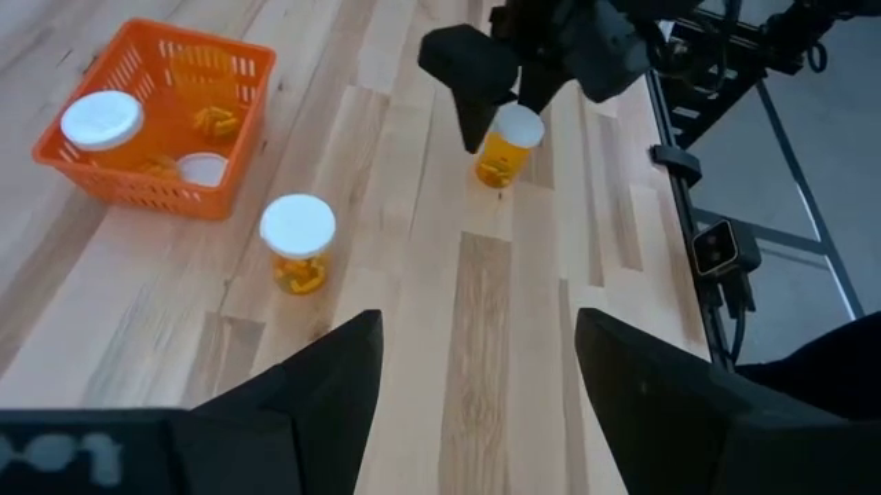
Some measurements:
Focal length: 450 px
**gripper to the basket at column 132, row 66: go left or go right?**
Left for the basket at column 132, row 66.

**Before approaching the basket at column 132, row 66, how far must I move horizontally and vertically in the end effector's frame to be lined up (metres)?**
To line the gripper up with the basket at column 132, row 66 in its own frame, it should move 0.254 m to the left and 0.074 m up.

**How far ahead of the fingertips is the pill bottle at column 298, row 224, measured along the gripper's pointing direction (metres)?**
Roughly 0.169 m ahead of the tips.

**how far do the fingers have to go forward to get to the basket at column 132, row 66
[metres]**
About 0.275 m along the axis.

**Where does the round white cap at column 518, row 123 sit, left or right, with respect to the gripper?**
Right.

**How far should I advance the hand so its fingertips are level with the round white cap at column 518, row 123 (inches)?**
It's 11.7 in.

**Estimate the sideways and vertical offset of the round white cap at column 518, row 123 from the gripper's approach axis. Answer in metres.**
Move 0.052 m to the right and 0.029 m up.

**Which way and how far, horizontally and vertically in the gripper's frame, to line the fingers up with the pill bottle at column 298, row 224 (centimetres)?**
Aligning the claw with the pill bottle at column 298, row 224 in the gripper's frame takes 10.2 cm to the left and 2.4 cm down.

